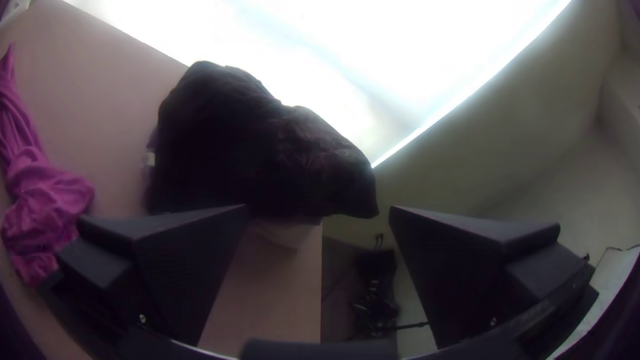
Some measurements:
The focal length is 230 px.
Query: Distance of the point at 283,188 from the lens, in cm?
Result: Looks like 28.8 centimetres.
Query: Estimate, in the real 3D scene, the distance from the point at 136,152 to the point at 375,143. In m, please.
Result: My estimate is 0.751 metres.
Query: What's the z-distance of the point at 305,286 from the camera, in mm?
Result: About 366 millimetres.
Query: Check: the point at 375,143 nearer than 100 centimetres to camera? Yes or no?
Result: yes
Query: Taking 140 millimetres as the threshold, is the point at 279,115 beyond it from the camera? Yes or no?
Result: yes
